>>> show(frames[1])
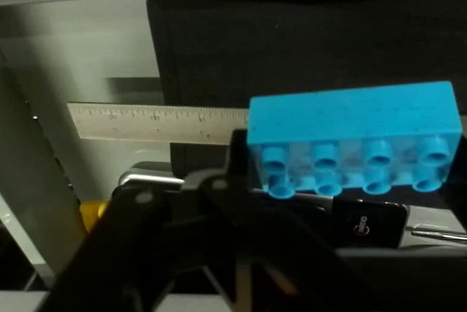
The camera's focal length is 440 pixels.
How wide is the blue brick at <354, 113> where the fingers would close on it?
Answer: 3.5 cm.
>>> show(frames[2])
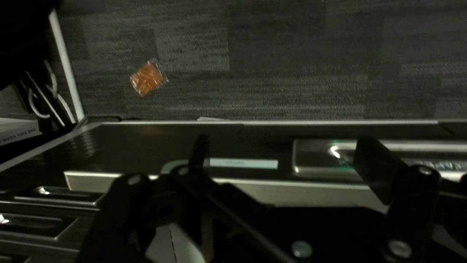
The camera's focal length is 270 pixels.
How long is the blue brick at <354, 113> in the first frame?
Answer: 6.6 cm.
